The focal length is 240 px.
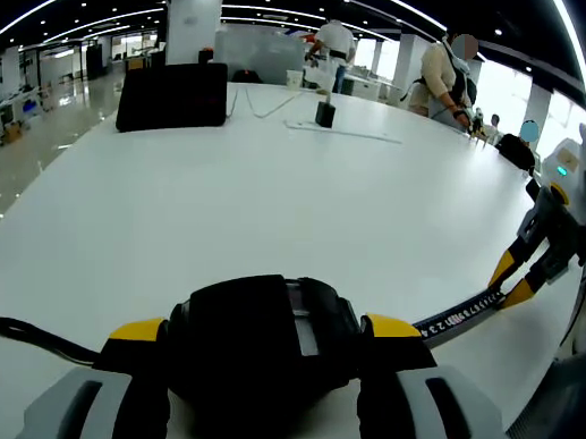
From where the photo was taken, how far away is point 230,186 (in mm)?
282

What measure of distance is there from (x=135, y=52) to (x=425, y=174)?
6216 mm

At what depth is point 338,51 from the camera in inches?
90.47

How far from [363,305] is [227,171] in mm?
234

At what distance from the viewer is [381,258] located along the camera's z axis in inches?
9.19

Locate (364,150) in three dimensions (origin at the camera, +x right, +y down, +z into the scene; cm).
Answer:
(15.0, -14.1, 46.7)

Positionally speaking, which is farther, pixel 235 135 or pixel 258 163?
pixel 235 135

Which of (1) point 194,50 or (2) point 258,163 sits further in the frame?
(1) point 194,50

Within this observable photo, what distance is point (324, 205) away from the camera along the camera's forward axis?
0.933 ft

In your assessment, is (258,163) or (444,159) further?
(444,159)

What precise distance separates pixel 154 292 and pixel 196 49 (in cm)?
534.9

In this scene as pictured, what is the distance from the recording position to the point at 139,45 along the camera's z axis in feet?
11.70

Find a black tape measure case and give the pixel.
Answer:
(260, 335)

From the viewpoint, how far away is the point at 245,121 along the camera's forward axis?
485 millimetres

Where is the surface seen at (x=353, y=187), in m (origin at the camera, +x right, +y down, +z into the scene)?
(0.086, -0.044, 0.332)

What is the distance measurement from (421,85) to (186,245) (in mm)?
1751

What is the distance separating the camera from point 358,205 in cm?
29.8

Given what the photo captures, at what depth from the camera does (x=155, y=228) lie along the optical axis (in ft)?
0.68
